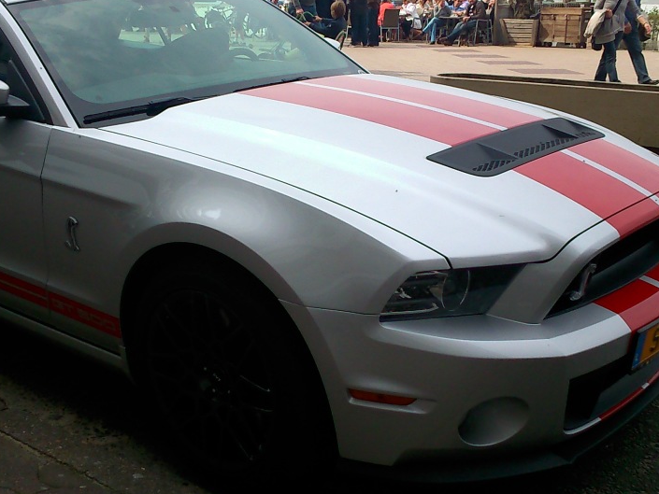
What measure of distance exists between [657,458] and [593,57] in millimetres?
17777

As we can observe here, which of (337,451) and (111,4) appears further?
(111,4)

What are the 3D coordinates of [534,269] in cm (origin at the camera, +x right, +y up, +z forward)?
(51, -6, 226)

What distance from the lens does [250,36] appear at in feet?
12.3

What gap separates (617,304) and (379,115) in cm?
102

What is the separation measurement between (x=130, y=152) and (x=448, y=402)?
120 cm

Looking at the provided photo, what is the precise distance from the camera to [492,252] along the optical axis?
2.23 meters

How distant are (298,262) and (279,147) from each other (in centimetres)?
50

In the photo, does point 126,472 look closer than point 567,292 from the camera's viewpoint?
No

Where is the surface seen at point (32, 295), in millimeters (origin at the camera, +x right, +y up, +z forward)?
(-1010, -165, 3073)

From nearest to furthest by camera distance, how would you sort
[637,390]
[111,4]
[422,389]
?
[422,389]
[637,390]
[111,4]

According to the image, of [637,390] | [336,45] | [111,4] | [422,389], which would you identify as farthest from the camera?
[336,45]

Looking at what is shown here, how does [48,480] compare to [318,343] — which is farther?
[48,480]

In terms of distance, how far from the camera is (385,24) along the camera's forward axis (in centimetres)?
2613

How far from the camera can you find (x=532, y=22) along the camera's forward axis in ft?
76.7

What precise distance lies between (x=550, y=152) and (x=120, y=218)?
134 centimetres

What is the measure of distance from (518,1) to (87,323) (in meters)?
24.2

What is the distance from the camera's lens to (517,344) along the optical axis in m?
2.21

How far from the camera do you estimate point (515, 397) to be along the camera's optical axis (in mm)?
2231

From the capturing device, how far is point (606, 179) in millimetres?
2720

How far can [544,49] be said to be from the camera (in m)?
22.0

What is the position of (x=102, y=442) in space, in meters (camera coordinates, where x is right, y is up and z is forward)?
(-0.75, -0.65, 3.01)

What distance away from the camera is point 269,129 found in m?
2.79
